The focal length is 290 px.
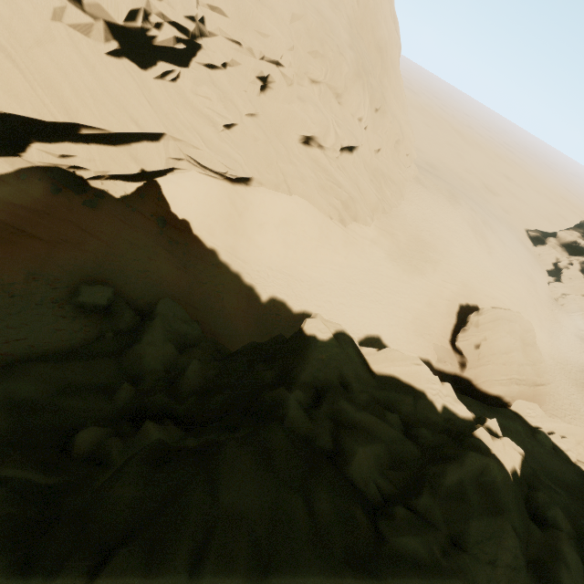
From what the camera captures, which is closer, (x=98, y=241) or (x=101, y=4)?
(x=101, y=4)

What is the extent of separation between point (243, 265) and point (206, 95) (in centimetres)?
1144

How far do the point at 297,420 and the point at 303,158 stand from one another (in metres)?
22.9

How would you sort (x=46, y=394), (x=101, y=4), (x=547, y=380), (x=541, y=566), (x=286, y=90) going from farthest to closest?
(x=547, y=380), (x=286, y=90), (x=101, y=4), (x=46, y=394), (x=541, y=566)

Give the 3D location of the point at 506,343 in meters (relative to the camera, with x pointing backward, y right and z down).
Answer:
(-26.33, 19.38, 4.65)

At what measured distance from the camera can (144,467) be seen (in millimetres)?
4391

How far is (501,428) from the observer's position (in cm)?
1468

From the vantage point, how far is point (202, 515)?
12.5 feet

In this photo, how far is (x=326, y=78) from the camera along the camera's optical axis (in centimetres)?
2216

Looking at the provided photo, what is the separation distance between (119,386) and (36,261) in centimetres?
798

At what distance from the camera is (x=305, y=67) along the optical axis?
2083cm

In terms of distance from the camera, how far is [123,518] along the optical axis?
3.64 meters

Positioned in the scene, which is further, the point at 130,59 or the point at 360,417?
the point at 130,59

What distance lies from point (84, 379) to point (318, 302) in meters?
17.2

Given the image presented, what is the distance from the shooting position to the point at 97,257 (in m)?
15.7

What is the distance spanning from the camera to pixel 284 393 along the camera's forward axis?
25.6ft

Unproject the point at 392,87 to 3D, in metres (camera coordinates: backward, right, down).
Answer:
(-31.31, 10.81, -21.97)

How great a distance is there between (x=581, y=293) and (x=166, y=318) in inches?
2867

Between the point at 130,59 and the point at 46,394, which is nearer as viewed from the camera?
the point at 46,394

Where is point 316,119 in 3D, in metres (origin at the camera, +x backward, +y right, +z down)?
(-22.94, 1.90, -13.58)

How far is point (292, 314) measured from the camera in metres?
23.2

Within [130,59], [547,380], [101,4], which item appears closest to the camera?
[101,4]

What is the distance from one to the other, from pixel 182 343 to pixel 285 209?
15200 mm
